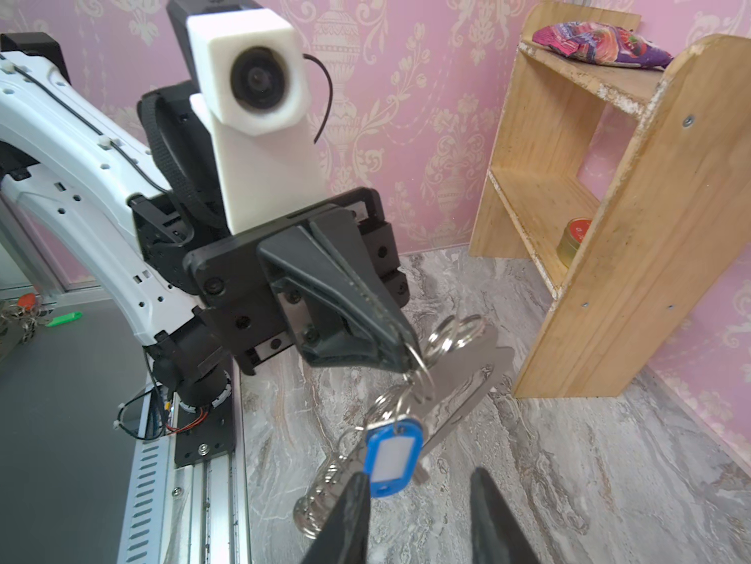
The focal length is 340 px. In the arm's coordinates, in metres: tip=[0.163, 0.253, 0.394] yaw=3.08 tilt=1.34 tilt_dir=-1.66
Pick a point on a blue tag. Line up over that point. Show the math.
Blue tag: pixel (393, 441)
Where the gripper would land: below the picture
Offset right in the picture ~ -0.005 m
Offset up in the picture ~ 0.022 m
Picture right, in the arm's axes = (cos(yaw), sin(yaw)) = (cos(3.08), sin(3.08)) = (-0.998, 0.062)
Picture up, in the arm's axes = (-sin(yaw), cos(yaw)) = (-0.062, -0.998)
Move = offset right * picture right + offset up * picture up = -0.005 * (-0.998, 0.062) + 0.022 * (-0.062, -0.998) = (0.004, -0.022) m
New position = tip + move = (0.163, 0.253) + (0.004, -0.022) = (0.167, 0.231) m
Length of the move = sqrt(0.004**2 + (-0.022)**2) = 0.022 m
Lined up to begin with (within 0.02 m)? 0.022 >= 0.02, so no
